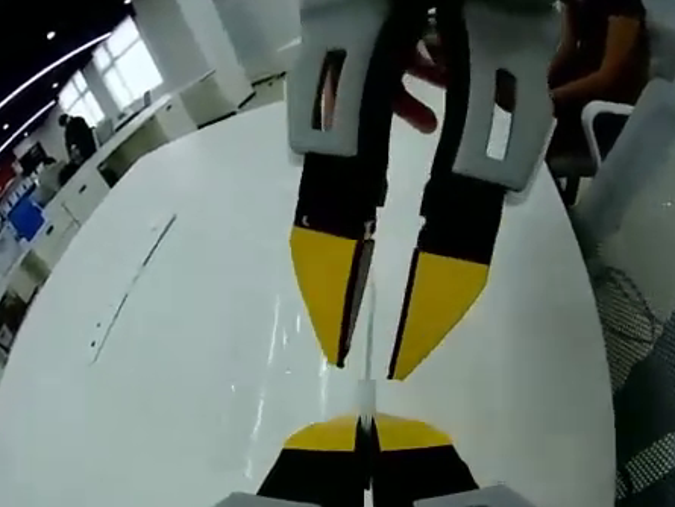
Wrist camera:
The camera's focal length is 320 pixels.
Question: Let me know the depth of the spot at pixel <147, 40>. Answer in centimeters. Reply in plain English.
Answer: Relative to the camera, the spot at pixel <147, 40> sits at a depth of 336.5 centimeters.

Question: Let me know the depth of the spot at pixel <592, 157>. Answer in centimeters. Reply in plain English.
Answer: Relative to the camera, the spot at pixel <592, 157> sits at a depth of 59.3 centimeters.

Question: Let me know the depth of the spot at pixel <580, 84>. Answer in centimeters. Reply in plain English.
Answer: Relative to the camera, the spot at pixel <580, 84> sits at a depth of 55.9 centimeters.

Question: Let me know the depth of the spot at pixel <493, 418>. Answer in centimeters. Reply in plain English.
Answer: Relative to the camera, the spot at pixel <493, 418> sits at a depth of 17.2 centimeters.

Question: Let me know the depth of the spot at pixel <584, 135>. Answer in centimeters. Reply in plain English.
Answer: Relative to the camera, the spot at pixel <584, 135> sits at a depth of 60.5 centimeters.

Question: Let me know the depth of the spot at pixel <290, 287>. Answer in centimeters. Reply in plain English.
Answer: Relative to the camera, the spot at pixel <290, 287> sits at a depth of 31.2 centimeters.

